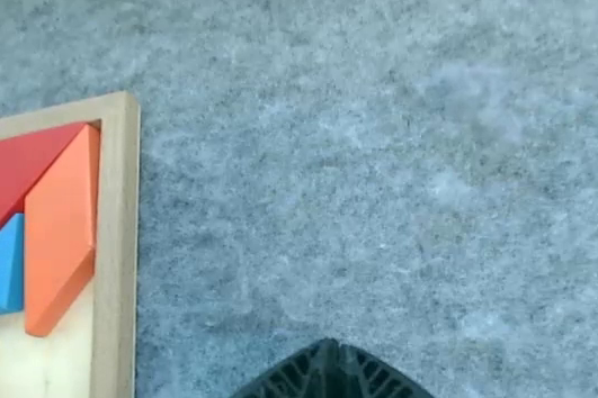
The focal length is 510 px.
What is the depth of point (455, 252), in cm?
15.1
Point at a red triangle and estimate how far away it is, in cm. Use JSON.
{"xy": [26, 156], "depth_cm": 17.8}
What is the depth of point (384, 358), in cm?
14.6
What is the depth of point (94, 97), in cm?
19.3
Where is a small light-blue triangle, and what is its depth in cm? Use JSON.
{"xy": [11, 236], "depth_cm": 16.9}
